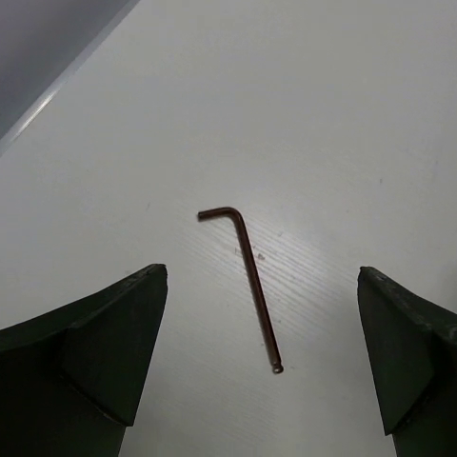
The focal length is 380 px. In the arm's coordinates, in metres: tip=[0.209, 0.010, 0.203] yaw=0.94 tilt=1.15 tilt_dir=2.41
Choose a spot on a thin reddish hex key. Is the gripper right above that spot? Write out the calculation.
Thin reddish hex key: pixel (227, 211)
Where the gripper would land: (224, 304)
Gap right in the image ≈ -0.001 m
Gap up in the image ≈ 0.086 m
Image right, in the arm's axes = (cos(yaw), sin(yaw)) = (cos(0.94), sin(0.94)) = (0.590, 0.808)
Image up, in the arm's axes = (-sin(yaw), cos(yaw)) = (-0.808, 0.590)
Move = gap right · image right + gap up · image up = -0.001 · (0.590, 0.808) + 0.086 · (-0.808, 0.590) = (-0.070, 0.050) m
Goal = tip + move = (0.209, 0.010) + (-0.070, 0.050) = (0.139, 0.060) m
Length of the move = √((-0.070)² + 0.050²) = 0.086 m
Lined up (within 0.02 m)? 0.086 ≥ 0.02, so no
